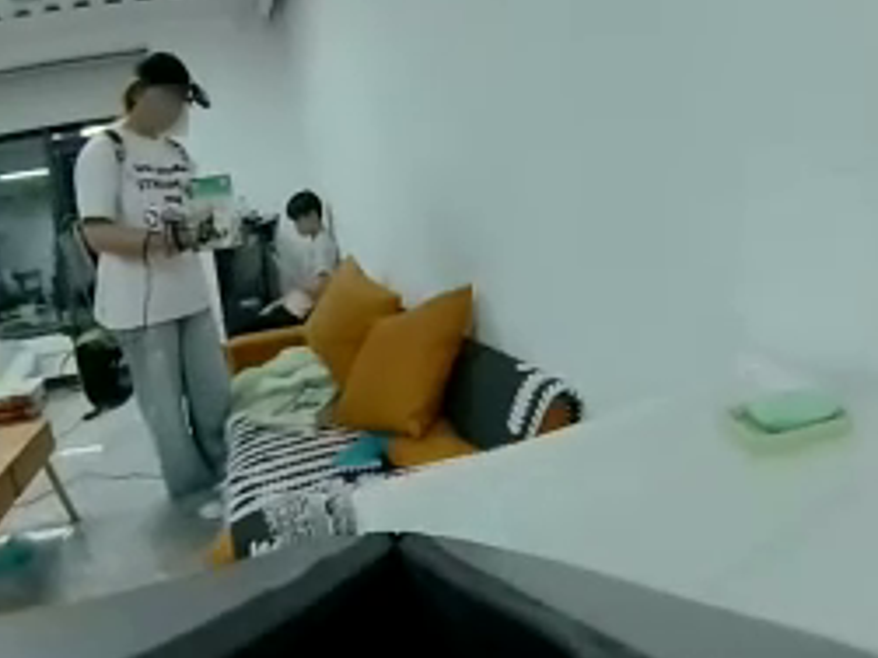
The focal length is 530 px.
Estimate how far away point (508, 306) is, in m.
1.161
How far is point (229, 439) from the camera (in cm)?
164.8
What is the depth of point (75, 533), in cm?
167.7
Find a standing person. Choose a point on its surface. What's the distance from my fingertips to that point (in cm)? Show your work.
Where the fingertips would meet: pixel (369, 523), depth ≈ 10.7 cm
Standing person: pixel (155, 267), depth ≈ 168.7 cm
Forward = object depth − fingertip depth = 168.7 − 10.7 = 158.0 cm
Right of the fingertips ≈ -82.2 cm
Down from the fingertips ≈ -7.7 cm
Distance = √(forward² + right² + down²) = √(158.0² + (-82.2)² + (-7.7)²) = 178.3 cm
